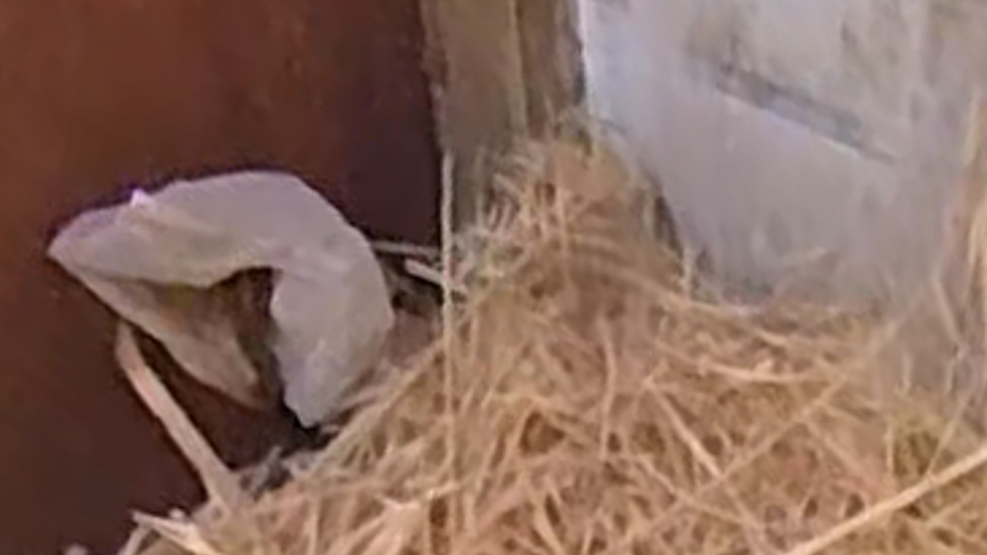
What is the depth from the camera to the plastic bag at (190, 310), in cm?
123.5
